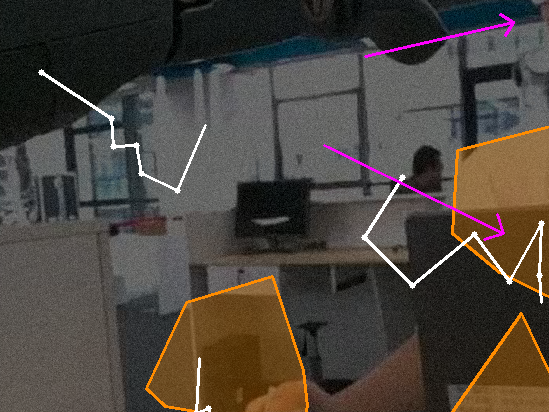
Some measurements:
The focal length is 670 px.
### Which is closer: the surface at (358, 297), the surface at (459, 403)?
surface at (459, 403)

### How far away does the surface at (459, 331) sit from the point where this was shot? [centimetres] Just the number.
33.0

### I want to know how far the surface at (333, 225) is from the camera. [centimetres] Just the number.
284.7

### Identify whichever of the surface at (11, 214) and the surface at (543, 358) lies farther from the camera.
surface at (11, 214)

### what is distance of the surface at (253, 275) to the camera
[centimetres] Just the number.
263.6

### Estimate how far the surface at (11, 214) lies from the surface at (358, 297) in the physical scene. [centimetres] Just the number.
196.1

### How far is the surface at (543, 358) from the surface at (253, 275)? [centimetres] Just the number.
234.0

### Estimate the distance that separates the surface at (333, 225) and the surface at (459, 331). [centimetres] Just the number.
252.2

